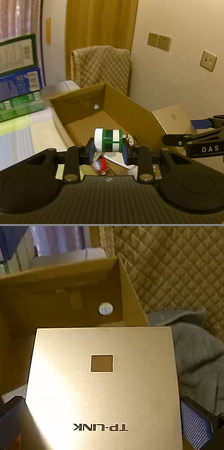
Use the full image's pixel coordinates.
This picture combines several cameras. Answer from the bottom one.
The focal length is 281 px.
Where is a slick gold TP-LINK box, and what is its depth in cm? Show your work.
Pixel: (102, 396)
Edge pixels: (25, 401), (179, 399)
Span in pixels = sqrt((179 - 25)^2 + (401 - 399)^2) = 154 px
True span: about 7.6 cm
Distance = focal length * true span / span in pixels = 281 * 7.6 / 154 = 13.9 cm
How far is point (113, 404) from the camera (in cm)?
13.2
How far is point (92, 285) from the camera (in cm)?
45.0
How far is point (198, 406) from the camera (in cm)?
11.6
